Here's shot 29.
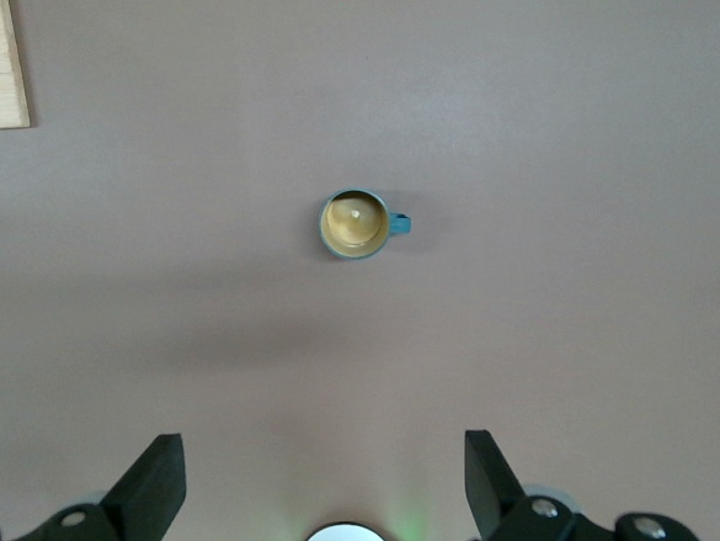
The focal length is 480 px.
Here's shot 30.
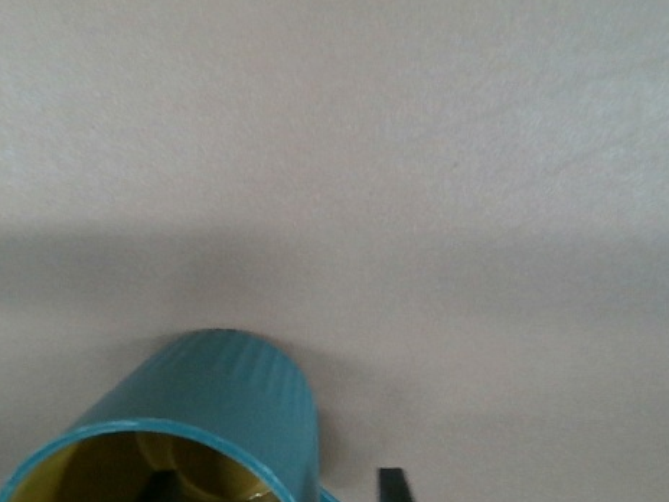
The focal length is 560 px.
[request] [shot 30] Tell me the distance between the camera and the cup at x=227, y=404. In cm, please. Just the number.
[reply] 15.0
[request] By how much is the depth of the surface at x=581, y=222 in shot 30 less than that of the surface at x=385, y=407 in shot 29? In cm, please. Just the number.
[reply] 47.0
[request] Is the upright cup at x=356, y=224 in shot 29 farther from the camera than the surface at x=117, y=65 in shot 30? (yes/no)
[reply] yes
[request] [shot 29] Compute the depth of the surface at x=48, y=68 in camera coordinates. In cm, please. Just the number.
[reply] 60.4
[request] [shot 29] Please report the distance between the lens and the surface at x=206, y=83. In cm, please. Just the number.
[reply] 60.5
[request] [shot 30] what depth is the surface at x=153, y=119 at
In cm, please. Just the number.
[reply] 21.5
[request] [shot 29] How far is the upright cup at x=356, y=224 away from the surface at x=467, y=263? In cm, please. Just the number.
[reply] 15.9
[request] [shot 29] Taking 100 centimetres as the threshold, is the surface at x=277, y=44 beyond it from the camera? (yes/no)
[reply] no
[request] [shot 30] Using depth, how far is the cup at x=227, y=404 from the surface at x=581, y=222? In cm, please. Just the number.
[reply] 15.2
